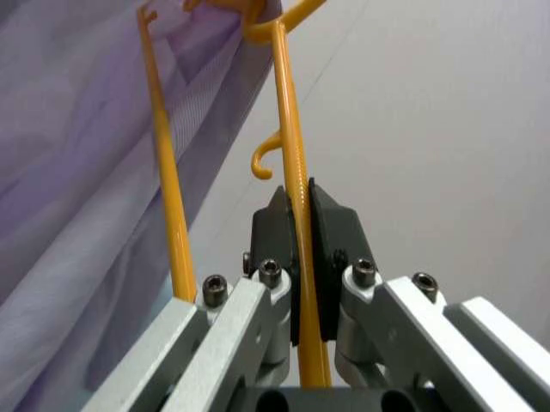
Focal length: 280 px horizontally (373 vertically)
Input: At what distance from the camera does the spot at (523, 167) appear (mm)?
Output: About 678 mm.
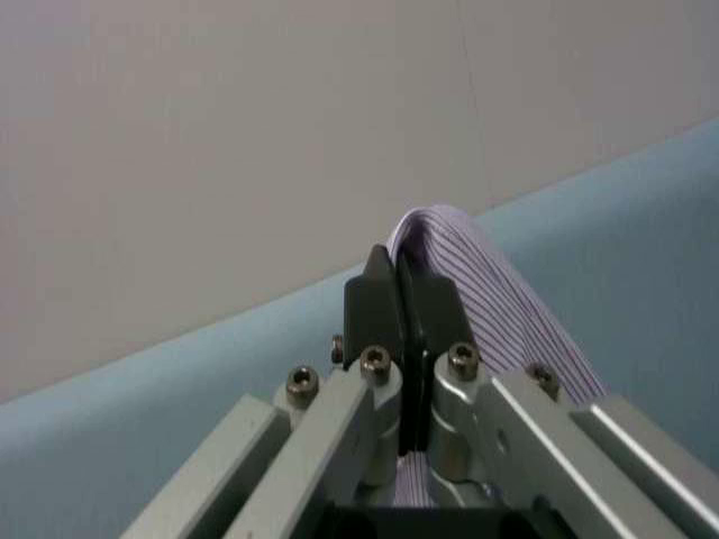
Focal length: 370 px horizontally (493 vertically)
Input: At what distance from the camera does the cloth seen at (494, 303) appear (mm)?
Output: About 151 mm.
